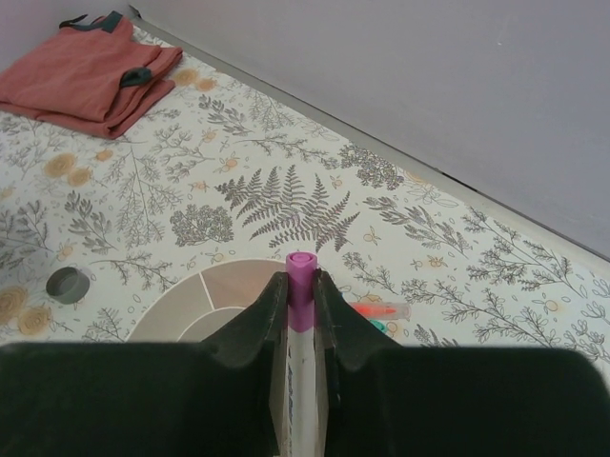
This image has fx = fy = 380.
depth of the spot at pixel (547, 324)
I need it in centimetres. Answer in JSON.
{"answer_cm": 29}

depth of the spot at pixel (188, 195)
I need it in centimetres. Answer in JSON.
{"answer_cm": 41}

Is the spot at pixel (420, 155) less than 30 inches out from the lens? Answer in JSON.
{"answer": true}

